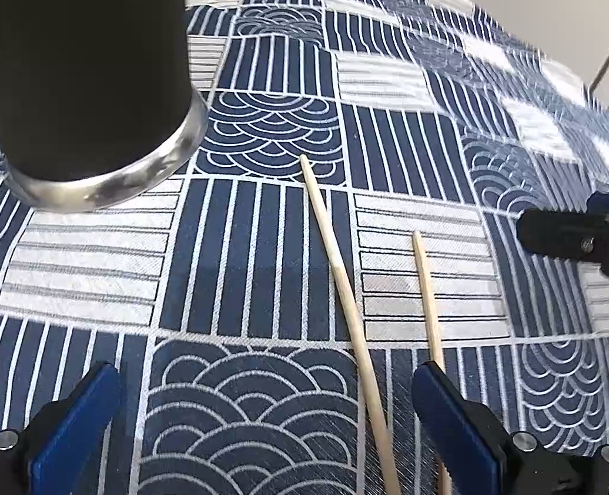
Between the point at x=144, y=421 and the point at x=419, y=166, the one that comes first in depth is the point at x=144, y=421.
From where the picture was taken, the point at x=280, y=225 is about 6 inches away.
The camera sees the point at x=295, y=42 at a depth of 10 inches.
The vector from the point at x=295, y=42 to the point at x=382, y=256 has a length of 7 inches.
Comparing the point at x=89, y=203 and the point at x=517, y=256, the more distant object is the point at x=517, y=256.
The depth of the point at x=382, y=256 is 6 inches.
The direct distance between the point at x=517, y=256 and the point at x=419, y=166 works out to 3 inches.
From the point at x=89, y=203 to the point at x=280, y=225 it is 3 inches.
